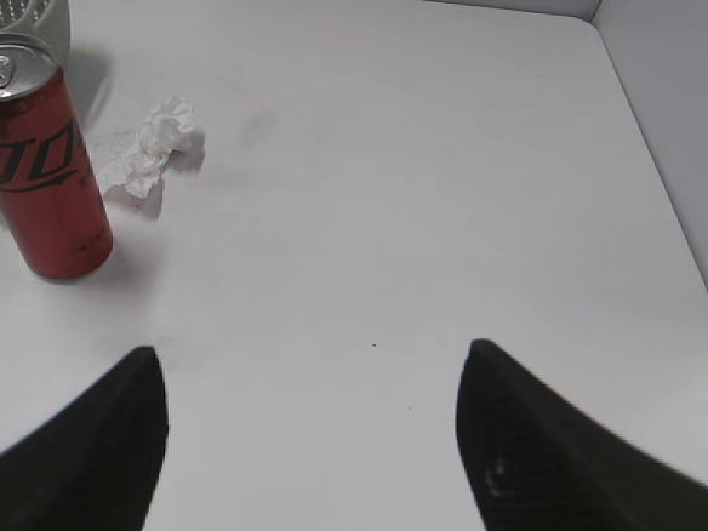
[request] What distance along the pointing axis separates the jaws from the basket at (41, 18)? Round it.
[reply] 0.36 m
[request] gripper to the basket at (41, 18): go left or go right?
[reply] left
